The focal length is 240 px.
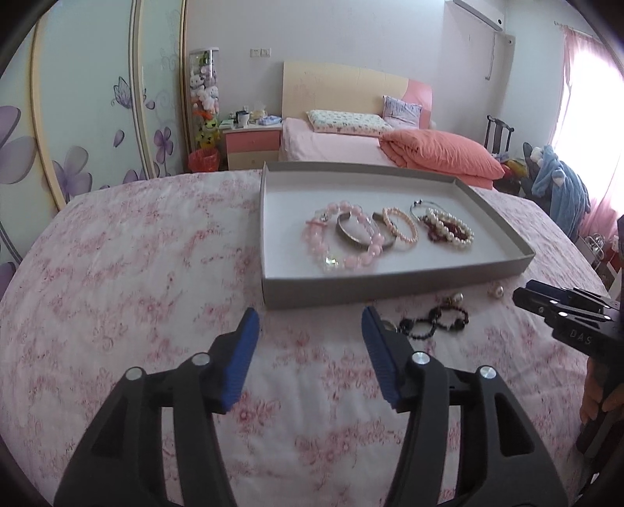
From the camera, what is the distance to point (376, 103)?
1.863 m

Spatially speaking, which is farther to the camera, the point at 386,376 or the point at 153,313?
the point at 153,313

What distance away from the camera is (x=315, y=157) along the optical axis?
1.236 meters

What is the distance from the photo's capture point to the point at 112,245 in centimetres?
21.1

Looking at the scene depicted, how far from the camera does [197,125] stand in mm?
1694

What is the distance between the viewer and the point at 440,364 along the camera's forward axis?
0.068 m

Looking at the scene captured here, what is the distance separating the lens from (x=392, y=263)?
223 millimetres

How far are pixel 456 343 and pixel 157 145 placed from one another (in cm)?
179.5

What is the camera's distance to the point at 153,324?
0.499ft

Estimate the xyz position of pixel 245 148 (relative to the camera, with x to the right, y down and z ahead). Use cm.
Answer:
(-52.2, -85.1, 173.9)

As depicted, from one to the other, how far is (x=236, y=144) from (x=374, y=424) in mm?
1966

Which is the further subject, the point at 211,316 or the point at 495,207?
the point at 495,207

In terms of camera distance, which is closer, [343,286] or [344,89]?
[343,286]

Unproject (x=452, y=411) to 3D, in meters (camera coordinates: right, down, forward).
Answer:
(0.097, 0.109, 0.117)

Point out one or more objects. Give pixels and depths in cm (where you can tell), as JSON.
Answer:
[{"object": "metal bangle", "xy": [353, 238]}, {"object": "black bead bracelet", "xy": [433, 322]}, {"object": "pink floral cloth", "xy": [137, 273], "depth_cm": 18.6}, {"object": "nightstand", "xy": [252, 142], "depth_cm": 171.8}, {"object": "pink bead bracelet", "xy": [343, 259]}, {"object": "grey tray", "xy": [390, 291], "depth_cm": 18.1}]

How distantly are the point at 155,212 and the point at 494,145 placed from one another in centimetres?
293.3

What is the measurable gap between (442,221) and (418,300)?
136mm

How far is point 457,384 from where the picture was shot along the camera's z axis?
0.061m
